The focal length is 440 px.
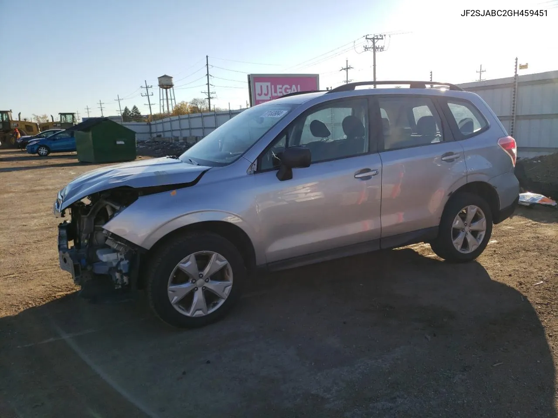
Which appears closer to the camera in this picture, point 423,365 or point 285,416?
point 285,416

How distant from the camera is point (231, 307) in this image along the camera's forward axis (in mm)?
3832

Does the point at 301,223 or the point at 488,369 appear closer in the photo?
the point at 488,369

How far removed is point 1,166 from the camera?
67.4 ft

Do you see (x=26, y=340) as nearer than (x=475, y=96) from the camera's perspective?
Yes

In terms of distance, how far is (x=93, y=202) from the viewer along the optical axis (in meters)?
4.00

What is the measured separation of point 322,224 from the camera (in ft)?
13.3

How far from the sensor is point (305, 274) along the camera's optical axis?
4.95 m

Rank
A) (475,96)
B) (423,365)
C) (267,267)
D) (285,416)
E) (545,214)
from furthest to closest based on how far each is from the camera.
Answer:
(545,214), (475,96), (267,267), (423,365), (285,416)

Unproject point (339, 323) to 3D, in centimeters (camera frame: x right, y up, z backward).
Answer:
(52, -98, -375)

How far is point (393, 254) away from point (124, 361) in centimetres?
358

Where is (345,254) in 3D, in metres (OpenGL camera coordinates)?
(0.65, -0.45, -4.29)

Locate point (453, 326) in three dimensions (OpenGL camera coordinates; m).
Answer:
(1.45, -0.98, -3.63)

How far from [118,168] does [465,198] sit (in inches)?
144

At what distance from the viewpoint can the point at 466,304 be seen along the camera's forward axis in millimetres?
4047

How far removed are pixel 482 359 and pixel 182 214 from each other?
246cm

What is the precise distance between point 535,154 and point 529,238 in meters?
7.06

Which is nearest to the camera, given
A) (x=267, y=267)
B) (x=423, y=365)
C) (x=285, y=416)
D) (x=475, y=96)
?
(x=285, y=416)

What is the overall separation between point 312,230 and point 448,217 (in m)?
1.71

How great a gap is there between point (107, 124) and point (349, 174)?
65.8 ft

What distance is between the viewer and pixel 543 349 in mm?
3227

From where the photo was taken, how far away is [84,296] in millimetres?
3590

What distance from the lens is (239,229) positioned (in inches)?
147
